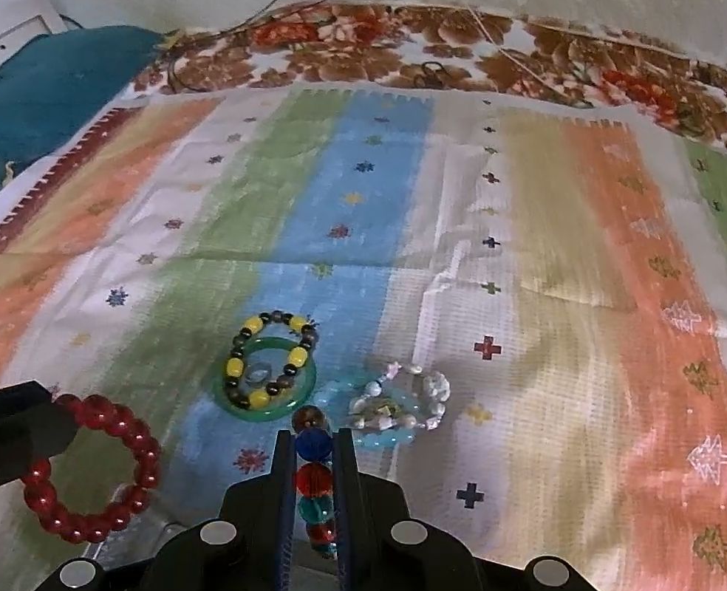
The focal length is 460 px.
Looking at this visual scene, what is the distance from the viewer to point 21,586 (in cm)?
18.7

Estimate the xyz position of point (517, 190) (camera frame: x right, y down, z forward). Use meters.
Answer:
(0.164, -0.112, 0.455)

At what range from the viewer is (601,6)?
67.6 centimetres

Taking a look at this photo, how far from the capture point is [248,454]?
27.5 cm

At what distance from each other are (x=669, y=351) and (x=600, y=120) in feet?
1.388

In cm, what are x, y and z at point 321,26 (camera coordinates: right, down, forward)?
(-7.4, -55.7, 81.9)

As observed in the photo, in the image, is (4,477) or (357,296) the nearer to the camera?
(4,477)

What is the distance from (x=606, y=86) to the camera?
2.073ft

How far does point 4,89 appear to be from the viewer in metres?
0.605

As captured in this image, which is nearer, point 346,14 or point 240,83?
point 240,83

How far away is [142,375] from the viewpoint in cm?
31.8

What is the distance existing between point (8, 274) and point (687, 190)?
2.788ft

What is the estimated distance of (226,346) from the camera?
13.41 inches

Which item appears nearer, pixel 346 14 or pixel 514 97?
pixel 514 97

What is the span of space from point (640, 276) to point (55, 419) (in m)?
0.437

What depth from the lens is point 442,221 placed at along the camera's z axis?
0.421 m

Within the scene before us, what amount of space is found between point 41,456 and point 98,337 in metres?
0.270

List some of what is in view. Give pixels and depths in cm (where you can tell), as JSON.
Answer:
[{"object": "red bracelet", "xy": [94, 481]}, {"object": "teal pillow", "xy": [12, 115], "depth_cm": 58.4}]
